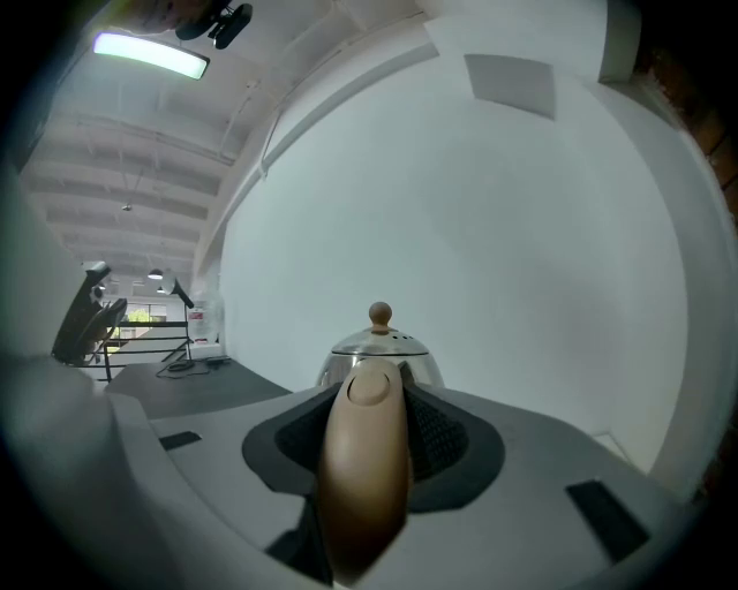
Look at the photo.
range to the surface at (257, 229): 35.9 inches
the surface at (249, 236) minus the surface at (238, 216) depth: -11.2 inches
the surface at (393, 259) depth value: 15.5 inches
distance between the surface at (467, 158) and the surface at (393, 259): 11.7 inches
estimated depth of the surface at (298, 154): 29.2 inches
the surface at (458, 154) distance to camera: 12.2 inches
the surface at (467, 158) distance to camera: 11.7 inches
